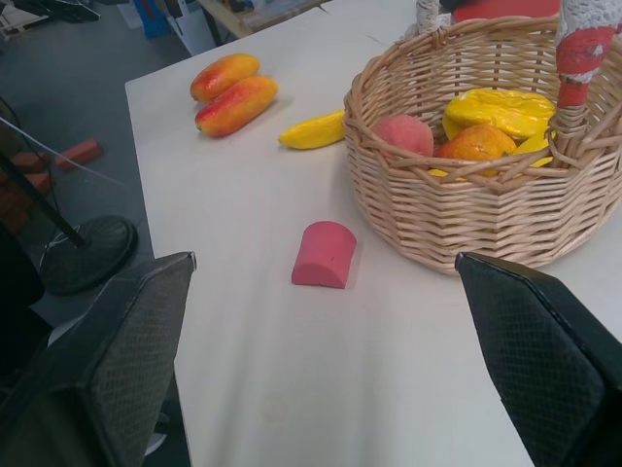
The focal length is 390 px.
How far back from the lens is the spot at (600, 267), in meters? approx. 0.261 meters
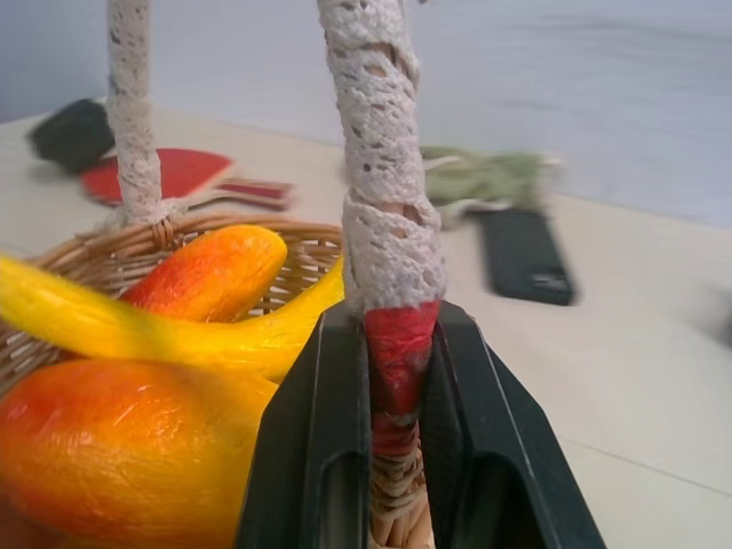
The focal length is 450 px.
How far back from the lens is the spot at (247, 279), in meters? approx. 0.226 meters
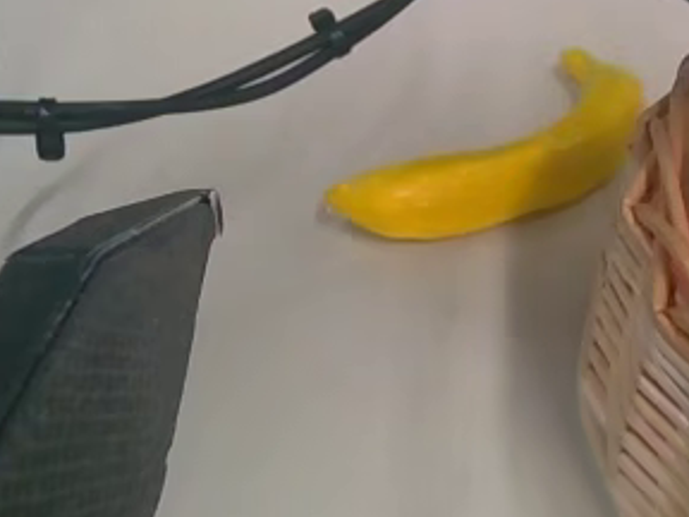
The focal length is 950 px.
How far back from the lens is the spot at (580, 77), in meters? approx. 0.403 meters
